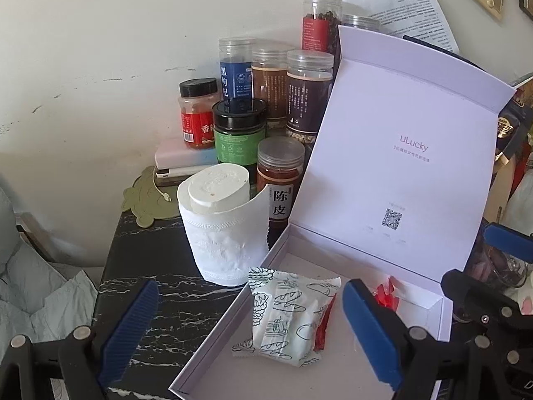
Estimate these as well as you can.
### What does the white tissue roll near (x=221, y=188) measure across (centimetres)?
Close to 5.8 centimetres.

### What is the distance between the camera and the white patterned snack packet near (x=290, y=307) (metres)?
That's 0.225 metres.

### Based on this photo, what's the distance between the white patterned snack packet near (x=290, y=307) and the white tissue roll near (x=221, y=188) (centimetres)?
13.0 centimetres or so.

